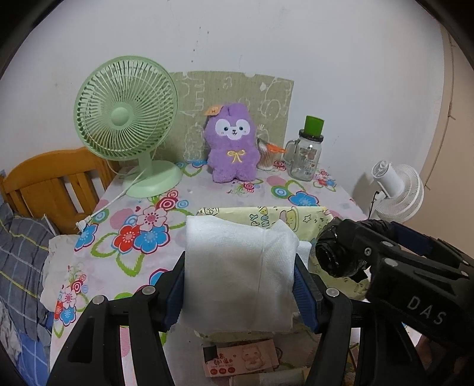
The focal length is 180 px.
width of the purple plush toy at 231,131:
12 centimeters
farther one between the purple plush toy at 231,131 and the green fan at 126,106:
The purple plush toy
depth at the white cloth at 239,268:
10 centimeters
